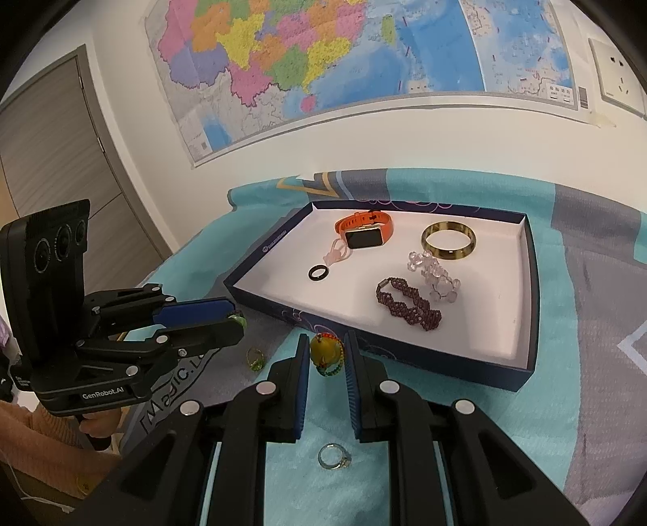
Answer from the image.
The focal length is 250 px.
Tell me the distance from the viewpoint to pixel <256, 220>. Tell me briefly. Along the camera's viewing axis, pixel <256, 220> is 46.8 centimetres out.
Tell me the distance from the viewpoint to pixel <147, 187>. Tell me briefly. Along the camera's viewing axis, pixel <147, 187> is 104.6 centimetres out.
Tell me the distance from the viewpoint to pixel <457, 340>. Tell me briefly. Along the camera's viewing axis, pixel <457, 340> is 16.4 centimetres out.
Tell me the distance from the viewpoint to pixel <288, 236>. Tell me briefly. Along the camera's viewing axis, pixel <288, 236> is 33.6 centimetres out.
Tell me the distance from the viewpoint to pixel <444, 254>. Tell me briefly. Along the camera's viewing axis, pixel <444, 254> is 22.6 centimetres out.
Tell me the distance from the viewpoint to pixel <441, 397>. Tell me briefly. Along the camera's viewing axis, pixel <441, 397> is 13.8 centimetres out.
